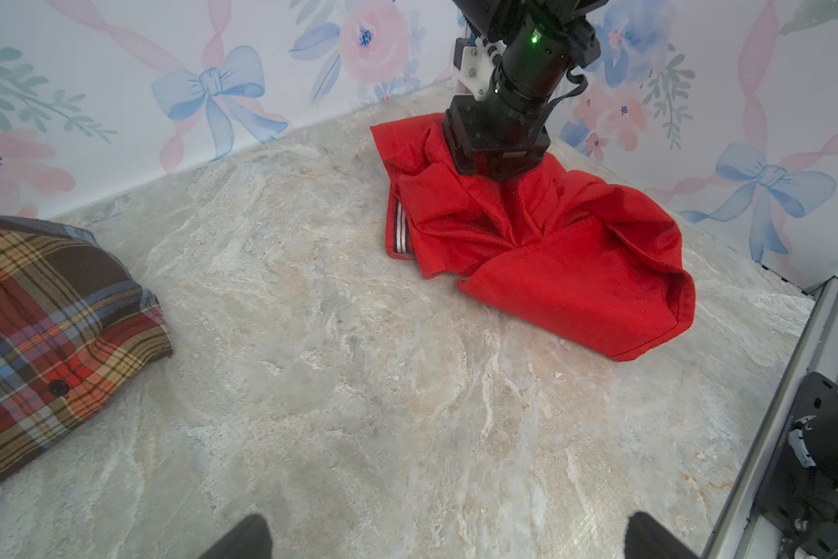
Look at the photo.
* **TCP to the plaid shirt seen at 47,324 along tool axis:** 19.4 centimeters
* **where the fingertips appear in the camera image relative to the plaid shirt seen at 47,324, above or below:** below
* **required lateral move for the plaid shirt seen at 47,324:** left
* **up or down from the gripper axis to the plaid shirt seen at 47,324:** down
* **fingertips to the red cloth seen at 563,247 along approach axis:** 35.8 centimeters
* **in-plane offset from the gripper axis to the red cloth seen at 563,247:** right 14.0 centimeters, then down 3.4 centimeters
